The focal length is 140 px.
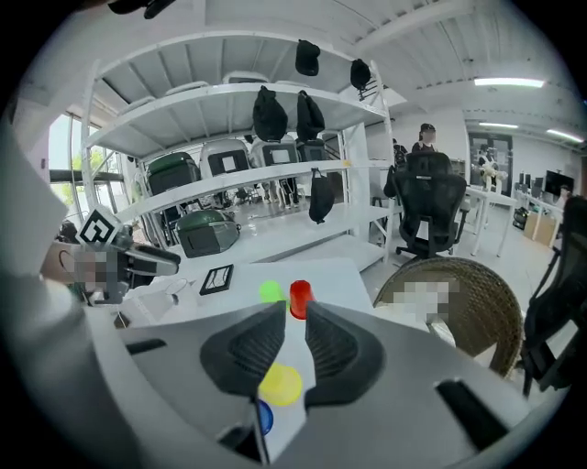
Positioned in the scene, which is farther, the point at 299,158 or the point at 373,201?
the point at 373,201

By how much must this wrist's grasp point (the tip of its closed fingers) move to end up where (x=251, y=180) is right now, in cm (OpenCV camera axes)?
(-19.4, -29.3, 46.9)

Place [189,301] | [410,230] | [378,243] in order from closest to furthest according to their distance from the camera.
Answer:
1. [189,301]
2. [410,230]
3. [378,243]

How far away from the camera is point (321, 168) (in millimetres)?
703

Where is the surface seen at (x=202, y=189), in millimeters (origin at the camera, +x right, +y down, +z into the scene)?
(-391, -189, 492)

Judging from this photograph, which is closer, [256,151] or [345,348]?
[345,348]

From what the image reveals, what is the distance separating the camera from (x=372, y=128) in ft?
12.074

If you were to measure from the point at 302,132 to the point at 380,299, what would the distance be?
33.71 inches

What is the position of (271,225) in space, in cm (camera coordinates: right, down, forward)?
(-19.6, -7.0, 106.7)

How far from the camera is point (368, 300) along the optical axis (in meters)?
0.310

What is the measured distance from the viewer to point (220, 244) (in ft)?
2.304

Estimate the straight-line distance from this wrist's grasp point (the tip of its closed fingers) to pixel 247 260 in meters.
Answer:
0.604

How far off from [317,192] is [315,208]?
0.290ft

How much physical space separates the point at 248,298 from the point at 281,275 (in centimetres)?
13.5

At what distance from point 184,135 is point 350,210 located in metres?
1.468

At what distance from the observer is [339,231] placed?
2.948ft

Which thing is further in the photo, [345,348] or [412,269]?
[412,269]

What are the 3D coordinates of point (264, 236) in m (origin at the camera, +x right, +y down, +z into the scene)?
(-0.207, 0.013, 0.872)

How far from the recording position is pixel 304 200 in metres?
3.961

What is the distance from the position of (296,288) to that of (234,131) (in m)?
1.244

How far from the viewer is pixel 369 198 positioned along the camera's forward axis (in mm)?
1585

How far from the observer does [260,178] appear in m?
0.587

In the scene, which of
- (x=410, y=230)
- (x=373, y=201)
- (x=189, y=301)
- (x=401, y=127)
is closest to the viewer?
(x=189, y=301)

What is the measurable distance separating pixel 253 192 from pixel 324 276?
16.113 ft

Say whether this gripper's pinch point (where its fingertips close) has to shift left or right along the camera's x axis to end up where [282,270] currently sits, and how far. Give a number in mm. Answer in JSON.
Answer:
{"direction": "left", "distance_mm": 44}

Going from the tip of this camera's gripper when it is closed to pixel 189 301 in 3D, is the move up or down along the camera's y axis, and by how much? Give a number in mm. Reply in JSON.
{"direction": "down", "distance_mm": 150}

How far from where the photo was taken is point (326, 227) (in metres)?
0.889
